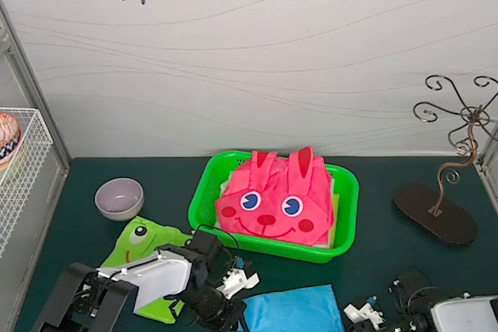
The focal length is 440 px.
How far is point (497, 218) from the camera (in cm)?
112.6
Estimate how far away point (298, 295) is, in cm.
94.4
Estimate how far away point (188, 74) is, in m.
1.070
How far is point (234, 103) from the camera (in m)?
1.129
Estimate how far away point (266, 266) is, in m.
1.006
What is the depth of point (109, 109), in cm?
112.9
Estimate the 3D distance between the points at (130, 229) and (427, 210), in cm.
72.9
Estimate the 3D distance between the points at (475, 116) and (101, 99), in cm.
86.0
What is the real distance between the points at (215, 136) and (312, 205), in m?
0.346
